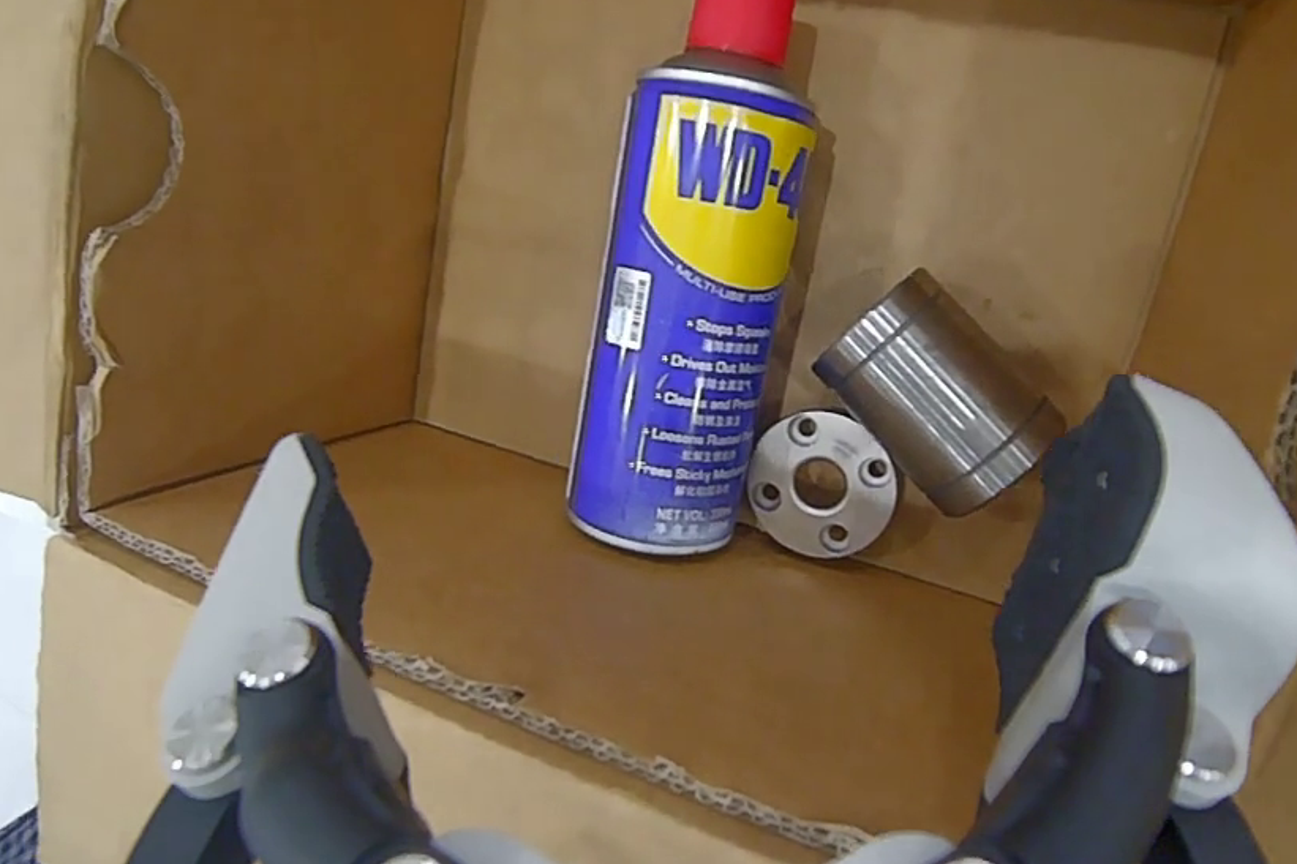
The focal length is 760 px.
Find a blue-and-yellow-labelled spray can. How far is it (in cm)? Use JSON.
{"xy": [702, 286], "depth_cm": 24.1}
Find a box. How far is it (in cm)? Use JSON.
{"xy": [259, 112], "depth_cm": 24.0}
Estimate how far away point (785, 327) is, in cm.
29.8
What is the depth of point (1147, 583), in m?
0.078
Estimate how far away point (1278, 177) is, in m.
0.173
